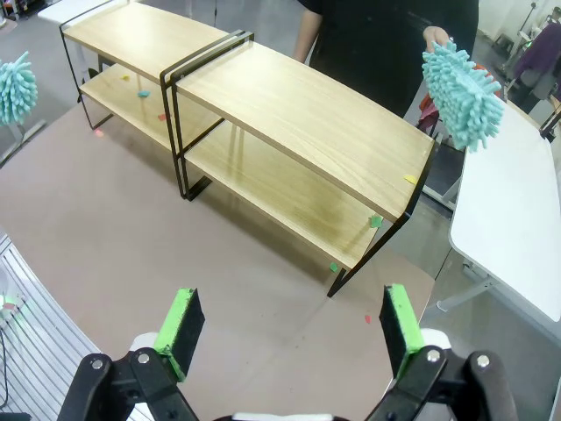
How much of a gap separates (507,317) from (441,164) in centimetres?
115.4

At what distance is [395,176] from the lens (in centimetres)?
42.8

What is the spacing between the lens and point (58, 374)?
484mm

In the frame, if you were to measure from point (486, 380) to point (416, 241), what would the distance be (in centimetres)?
184.8

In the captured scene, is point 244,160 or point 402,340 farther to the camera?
point 244,160

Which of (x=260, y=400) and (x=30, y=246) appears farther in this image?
(x=30, y=246)

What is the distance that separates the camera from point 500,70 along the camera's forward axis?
10.917 feet

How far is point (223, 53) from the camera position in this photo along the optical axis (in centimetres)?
50.9

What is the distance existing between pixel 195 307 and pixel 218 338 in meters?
0.52

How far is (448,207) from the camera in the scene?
1904mm

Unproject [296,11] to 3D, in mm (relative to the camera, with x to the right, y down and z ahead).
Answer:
(192, -2425, 3198)

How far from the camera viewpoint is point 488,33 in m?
3.71

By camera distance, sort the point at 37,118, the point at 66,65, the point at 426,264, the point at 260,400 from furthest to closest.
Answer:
the point at 66,65, the point at 37,118, the point at 426,264, the point at 260,400

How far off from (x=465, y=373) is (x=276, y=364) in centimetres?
57.1

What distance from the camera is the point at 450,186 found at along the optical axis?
1.95 meters

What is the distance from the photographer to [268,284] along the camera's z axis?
67.2cm

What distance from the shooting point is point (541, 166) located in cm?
112.3

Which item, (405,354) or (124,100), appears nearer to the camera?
(405,354)

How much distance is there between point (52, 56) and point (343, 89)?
10.748 ft

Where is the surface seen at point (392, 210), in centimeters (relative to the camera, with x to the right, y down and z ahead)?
(14.6, -0.9, 39.7)

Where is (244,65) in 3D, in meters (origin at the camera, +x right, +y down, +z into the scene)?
(-0.063, -0.261, 0.501)

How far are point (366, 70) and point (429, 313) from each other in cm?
129.9

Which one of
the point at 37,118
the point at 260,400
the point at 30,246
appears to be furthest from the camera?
the point at 37,118
